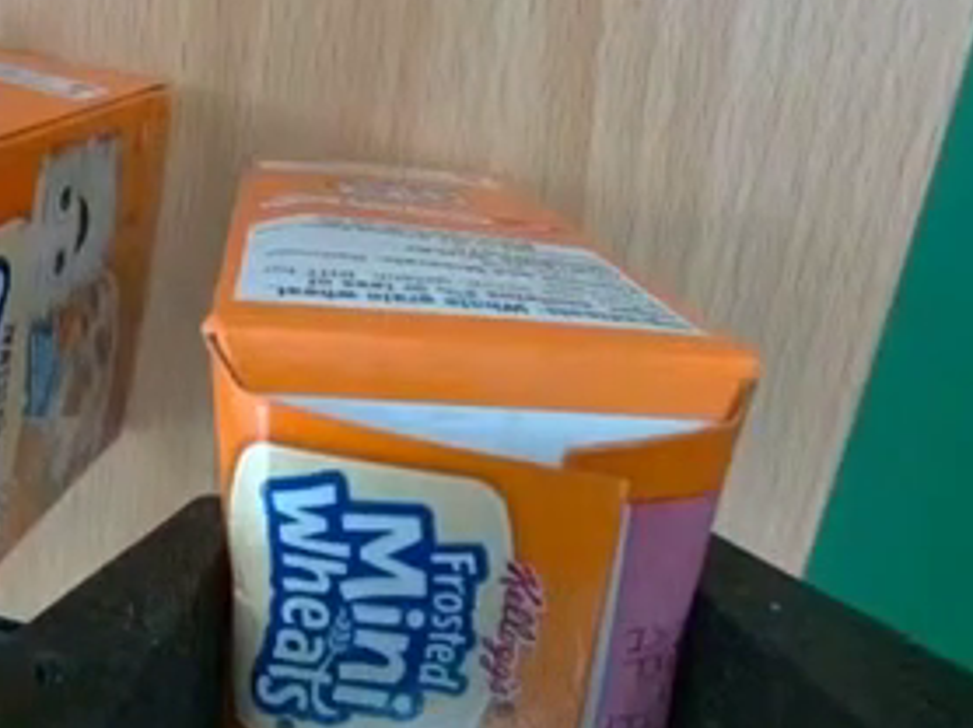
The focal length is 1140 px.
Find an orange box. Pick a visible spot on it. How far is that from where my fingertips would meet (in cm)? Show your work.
Where the fingertips would meet: pixel (426, 545), depth: about 11.0 cm
Orange box: pixel (477, 404), depth: about 7.8 cm
Ahead = object depth - fingertip depth = 7.8 - 11.0 = -3.2 cm
Right of the fingertips: about 0.1 cm
Down from the fingertips: about -1.5 cm
Distance = sqrt(ahead^2 + right^2 + down^2) = sqrt((-3.2)^2 + 0.1^2 + (-1.5)^2) = 3.5 cm
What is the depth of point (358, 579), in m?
0.082
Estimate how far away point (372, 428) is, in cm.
7.9
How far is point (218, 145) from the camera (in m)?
0.205
